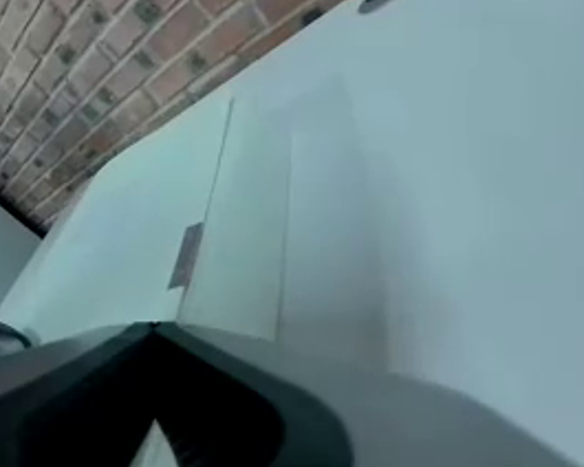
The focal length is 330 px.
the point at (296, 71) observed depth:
36.3 centimetres.
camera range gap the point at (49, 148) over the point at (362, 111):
37.0 centimetres.
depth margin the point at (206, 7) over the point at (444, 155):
20.9 centimetres.
